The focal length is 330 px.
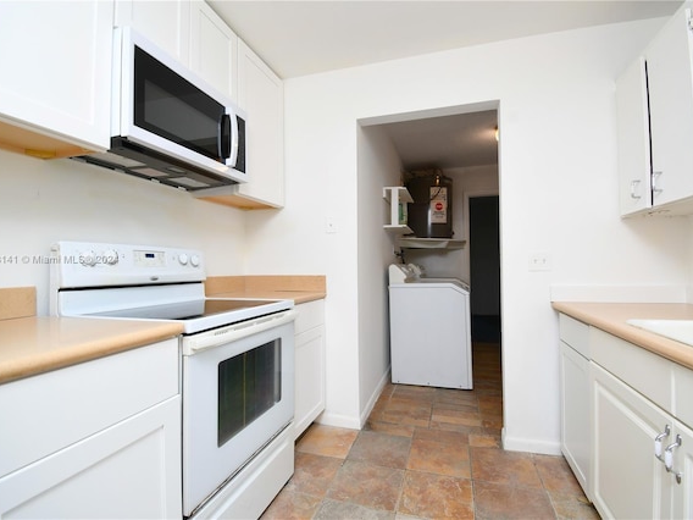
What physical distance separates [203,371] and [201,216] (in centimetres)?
115

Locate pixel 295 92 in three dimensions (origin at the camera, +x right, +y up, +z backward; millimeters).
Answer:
(-345, 1152, -2240)

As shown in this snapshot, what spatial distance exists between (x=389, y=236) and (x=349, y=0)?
205 cm

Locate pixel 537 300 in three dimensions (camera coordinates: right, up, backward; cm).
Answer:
(107, -23, -180)

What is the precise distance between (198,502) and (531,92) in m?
2.42

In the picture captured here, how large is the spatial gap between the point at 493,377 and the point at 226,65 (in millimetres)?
3093

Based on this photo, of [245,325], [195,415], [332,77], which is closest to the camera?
[195,415]

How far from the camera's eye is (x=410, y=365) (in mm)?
2813

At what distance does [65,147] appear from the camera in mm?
1105

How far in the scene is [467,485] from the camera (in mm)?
1534

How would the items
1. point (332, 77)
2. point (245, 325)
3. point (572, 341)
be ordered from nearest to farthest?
point (245, 325) < point (572, 341) < point (332, 77)

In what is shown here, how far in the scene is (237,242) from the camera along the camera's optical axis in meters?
2.24

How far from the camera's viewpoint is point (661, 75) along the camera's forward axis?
1.30 m

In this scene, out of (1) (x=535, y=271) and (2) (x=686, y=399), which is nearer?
(2) (x=686, y=399)

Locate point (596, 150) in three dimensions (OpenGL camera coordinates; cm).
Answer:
(134, 59, -172)

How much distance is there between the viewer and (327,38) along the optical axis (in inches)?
72.8

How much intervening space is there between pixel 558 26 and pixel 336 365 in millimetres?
2334

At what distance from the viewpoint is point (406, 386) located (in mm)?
2802

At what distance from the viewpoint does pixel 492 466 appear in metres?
1.67

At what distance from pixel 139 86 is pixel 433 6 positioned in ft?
4.59

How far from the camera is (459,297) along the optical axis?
2.75 m

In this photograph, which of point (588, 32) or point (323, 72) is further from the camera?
point (323, 72)

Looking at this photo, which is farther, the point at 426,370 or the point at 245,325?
the point at 426,370
